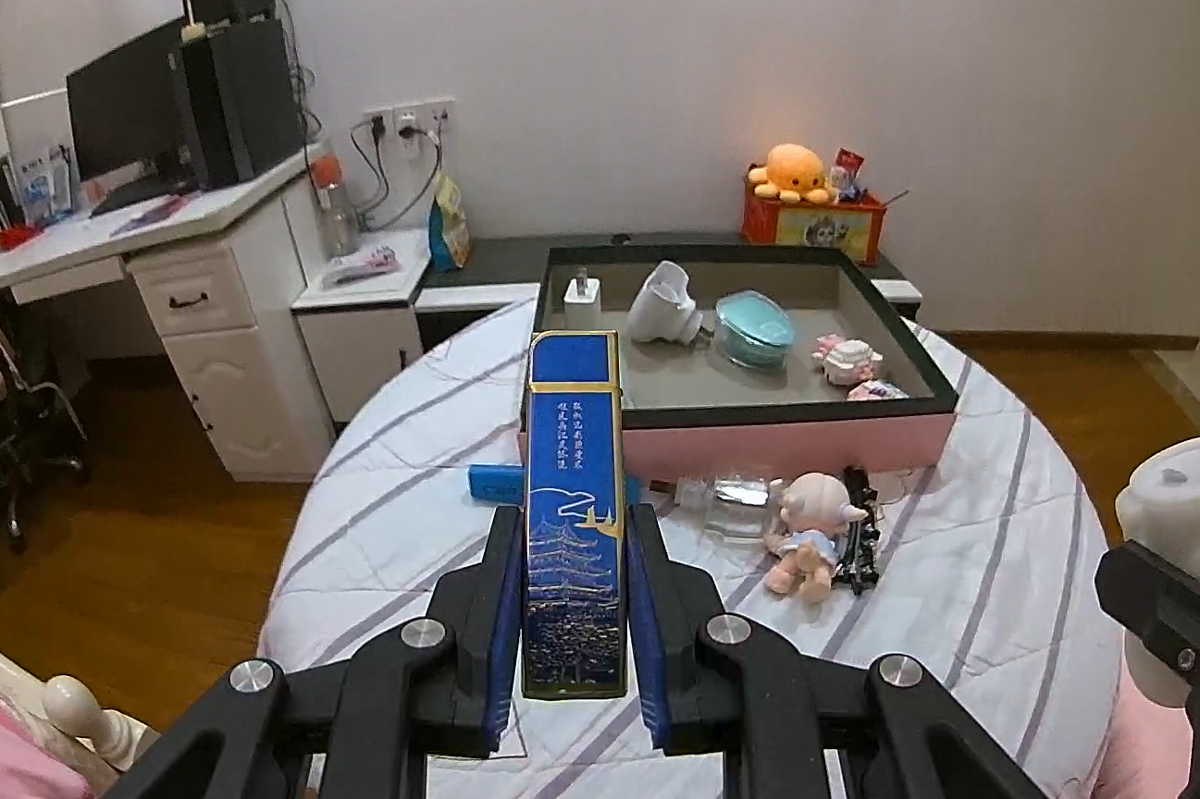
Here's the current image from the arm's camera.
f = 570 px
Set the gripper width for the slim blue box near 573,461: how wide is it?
2.0 centimetres.
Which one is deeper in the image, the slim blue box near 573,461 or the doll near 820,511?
The doll.
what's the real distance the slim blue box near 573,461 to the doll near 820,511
22.3 centimetres.
